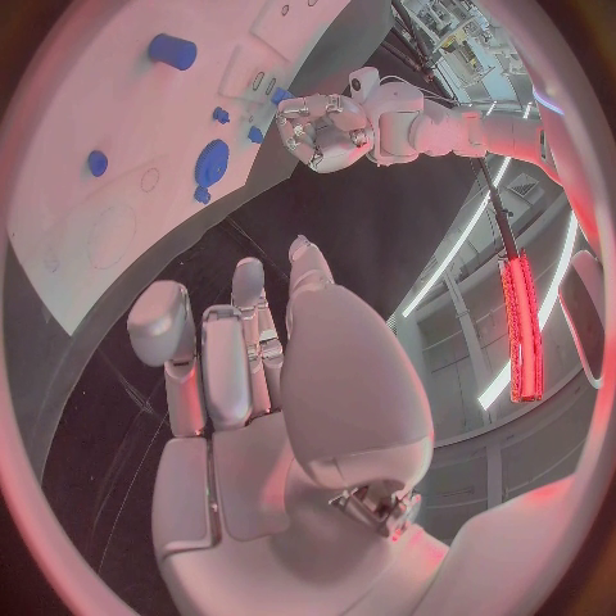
In camera coordinates, pixel (430,336) has a depth of 2.385m.
Relative to the camera, pixel (401,291) is deeper than pixel (367,244) by 0.169m.
Of pixel (253,137) and pixel (345,221), the camera is farther from pixel (345,221).
Seen from the camera, pixel (177,202) lies at a depth of 0.186m.
In this image, the depth of pixel (447,275) is roughly 2.219m.
